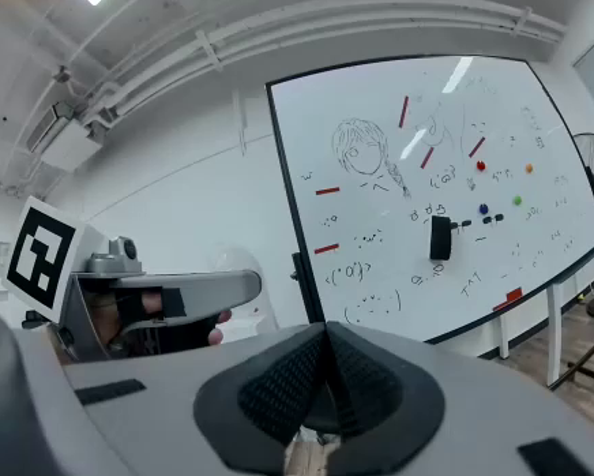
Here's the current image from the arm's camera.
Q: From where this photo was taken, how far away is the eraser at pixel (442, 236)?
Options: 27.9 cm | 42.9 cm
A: 42.9 cm
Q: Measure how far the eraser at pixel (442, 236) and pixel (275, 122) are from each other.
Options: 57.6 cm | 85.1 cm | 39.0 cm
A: 57.6 cm
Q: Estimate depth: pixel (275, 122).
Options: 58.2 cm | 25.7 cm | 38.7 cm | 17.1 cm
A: 58.2 cm
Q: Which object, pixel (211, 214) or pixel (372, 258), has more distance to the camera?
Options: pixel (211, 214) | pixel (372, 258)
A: pixel (211, 214)
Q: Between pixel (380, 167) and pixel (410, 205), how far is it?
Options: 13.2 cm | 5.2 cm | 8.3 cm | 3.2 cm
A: 13.2 cm
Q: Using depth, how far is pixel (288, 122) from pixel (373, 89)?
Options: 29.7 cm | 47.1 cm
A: 29.7 cm
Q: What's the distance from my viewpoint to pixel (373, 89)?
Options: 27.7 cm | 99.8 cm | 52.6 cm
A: 52.6 cm
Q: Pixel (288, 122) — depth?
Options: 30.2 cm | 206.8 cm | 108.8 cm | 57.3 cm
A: 57.3 cm
